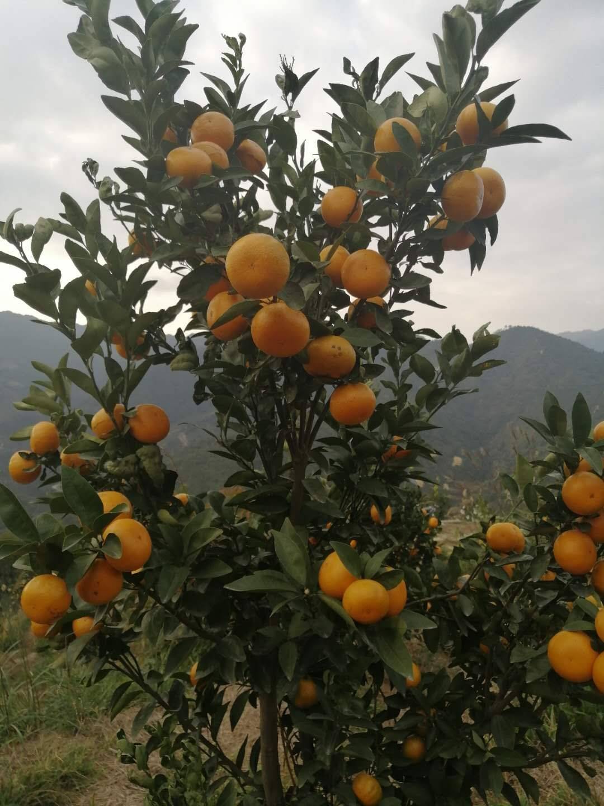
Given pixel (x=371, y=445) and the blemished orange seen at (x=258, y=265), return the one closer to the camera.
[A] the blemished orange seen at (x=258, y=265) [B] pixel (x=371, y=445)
[A]
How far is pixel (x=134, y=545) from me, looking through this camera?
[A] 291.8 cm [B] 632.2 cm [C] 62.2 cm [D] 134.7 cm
[C]
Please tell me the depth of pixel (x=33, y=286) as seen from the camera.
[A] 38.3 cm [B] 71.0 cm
[B]
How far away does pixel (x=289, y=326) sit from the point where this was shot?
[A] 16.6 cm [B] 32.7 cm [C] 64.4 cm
[C]
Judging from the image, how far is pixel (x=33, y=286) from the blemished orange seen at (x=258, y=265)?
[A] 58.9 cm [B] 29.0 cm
[B]
